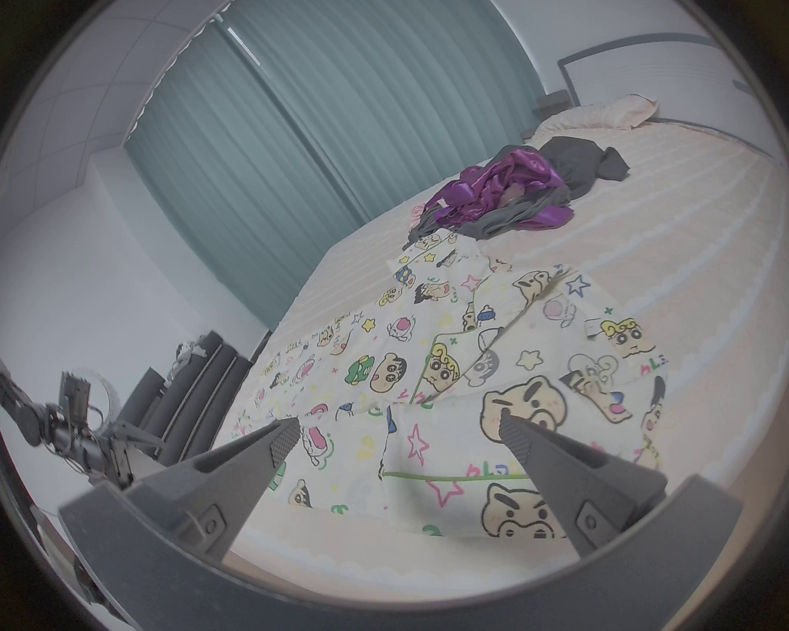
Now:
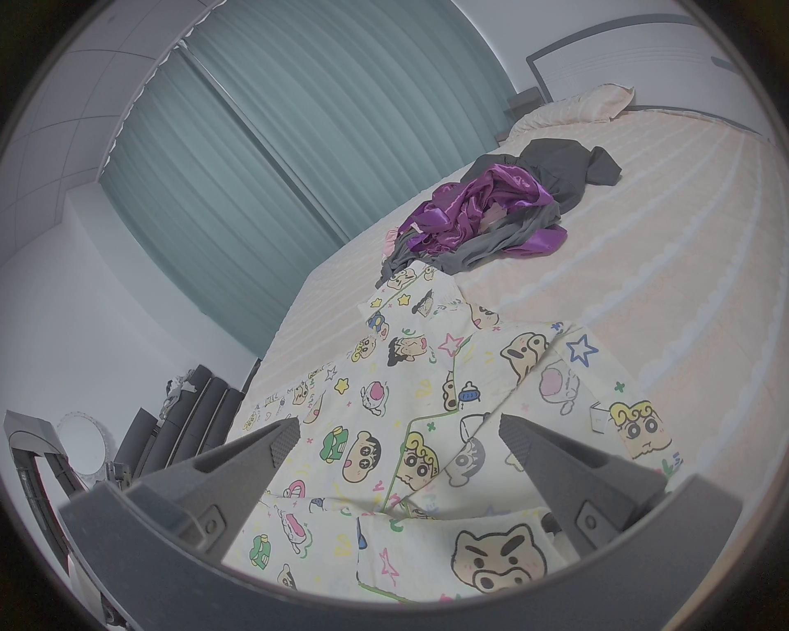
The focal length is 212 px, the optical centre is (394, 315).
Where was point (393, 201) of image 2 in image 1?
[416, 185]
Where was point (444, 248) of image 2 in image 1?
[467, 218]
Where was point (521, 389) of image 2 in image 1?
[528, 312]
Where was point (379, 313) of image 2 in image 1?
[406, 267]
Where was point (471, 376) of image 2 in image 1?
[488, 301]
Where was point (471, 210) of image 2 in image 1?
[493, 186]
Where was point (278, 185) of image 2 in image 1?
[305, 161]
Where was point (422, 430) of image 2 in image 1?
[446, 342]
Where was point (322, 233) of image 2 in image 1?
[344, 212]
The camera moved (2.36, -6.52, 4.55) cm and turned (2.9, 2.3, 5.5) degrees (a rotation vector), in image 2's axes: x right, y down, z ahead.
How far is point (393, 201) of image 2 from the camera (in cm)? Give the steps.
Same point in image 1: (416, 185)
Lens distortion: too large to triangulate
Estimated depth ≈ 141.1 cm
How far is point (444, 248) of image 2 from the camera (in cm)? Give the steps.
Same point in image 1: (467, 218)
Lens distortion: too large to triangulate
Estimated depth ≈ 34.0 cm
